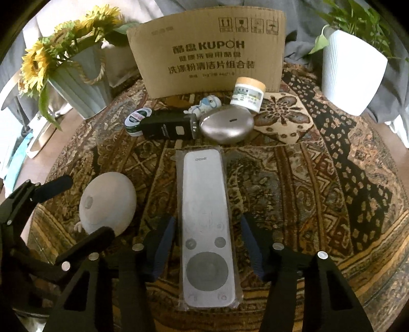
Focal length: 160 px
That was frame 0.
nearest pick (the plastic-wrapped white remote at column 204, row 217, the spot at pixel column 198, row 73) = plastic-wrapped white remote at column 204, row 217
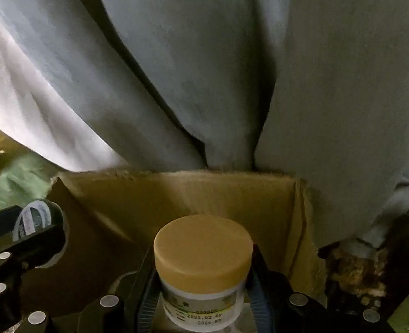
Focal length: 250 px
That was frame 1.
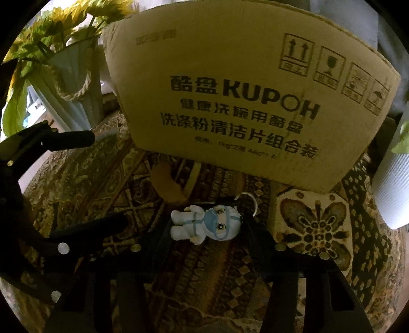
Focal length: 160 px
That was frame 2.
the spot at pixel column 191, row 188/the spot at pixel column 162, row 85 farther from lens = spot at pixel column 191, row 188
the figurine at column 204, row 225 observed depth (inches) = 4.0
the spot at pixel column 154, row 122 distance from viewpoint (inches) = 5.3
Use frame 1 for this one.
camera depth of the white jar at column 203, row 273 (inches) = 3.1
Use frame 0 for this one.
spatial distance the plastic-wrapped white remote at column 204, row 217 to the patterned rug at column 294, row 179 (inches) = 3.7
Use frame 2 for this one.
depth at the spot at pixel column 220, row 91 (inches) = 3.7
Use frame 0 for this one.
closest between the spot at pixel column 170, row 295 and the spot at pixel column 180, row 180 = spot at pixel column 170, row 295
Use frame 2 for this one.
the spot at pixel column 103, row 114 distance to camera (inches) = 9.7
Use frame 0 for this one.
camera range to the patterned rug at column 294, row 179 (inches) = 5.4
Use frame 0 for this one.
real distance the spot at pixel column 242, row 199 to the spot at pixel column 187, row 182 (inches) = 2.0
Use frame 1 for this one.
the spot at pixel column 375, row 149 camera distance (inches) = 4.3
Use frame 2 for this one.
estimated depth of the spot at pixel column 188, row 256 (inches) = 4.3
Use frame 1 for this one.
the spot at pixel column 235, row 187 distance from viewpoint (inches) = 7.6
